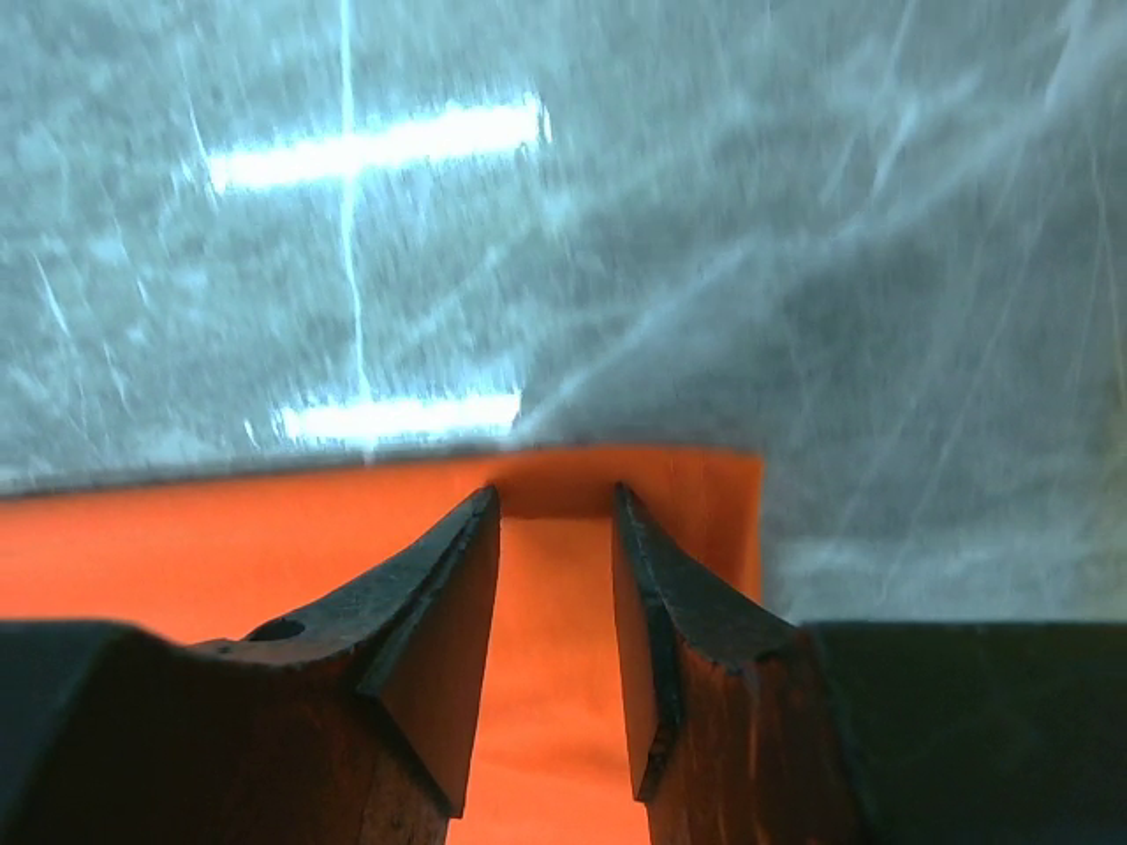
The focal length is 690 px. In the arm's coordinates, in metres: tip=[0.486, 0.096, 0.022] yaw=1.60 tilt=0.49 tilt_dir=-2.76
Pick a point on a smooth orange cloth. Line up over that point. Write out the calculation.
Smooth orange cloth: pixel (205, 558)
Going straight down, the gripper lands at: (558, 493)
Gap right in the image ≈ -0.094 m
Gap up in the image ≈ -0.027 m
Image right, in the arm's axes = (cos(yaw), sin(yaw)) = (cos(1.60), sin(1.60)) = (-0.029, 1.000)
Image up, in the arm's axes = (-sin(yaw), cos(yaw)) = (-1.000, -0.029)
Move = gap right × image right + gap up × image up = -0.094 × (-0.029, 1.000) + (-0.027) × (-1.000, -0.029) = (0.030, -0.093) m
New position = tip + move = (0.486, 0.096) + (0.030, -0.093) = (0.516, 0.003) m
Distance to move = √(0.030² + (-0.093)²) = 0.098 m
Already lined up (within 0.02 m)? 0.098 ≥ 0.02, so no
